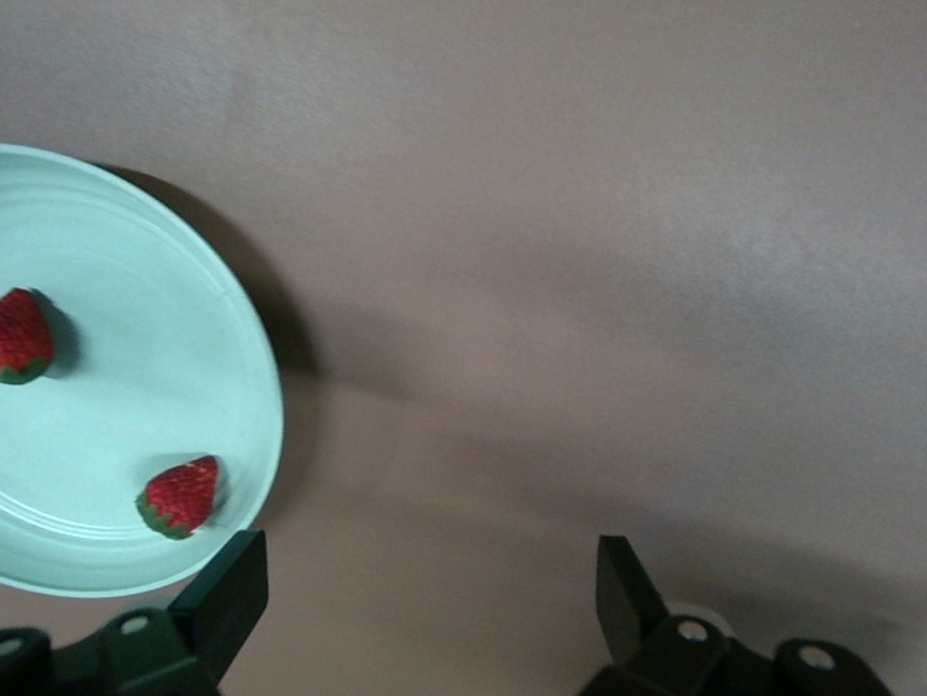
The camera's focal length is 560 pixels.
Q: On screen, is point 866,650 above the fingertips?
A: no
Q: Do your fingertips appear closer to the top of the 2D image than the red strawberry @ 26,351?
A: no
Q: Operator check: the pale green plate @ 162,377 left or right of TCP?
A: left
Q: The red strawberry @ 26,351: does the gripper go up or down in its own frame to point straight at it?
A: up
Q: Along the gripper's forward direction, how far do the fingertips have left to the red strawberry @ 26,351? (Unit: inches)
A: 2.6 inches
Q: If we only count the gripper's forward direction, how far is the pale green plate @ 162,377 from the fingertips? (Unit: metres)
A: 0.090 metres
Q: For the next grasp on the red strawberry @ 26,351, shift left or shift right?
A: left
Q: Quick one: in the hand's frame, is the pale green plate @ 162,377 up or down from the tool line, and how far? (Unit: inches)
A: 1.7 inches up
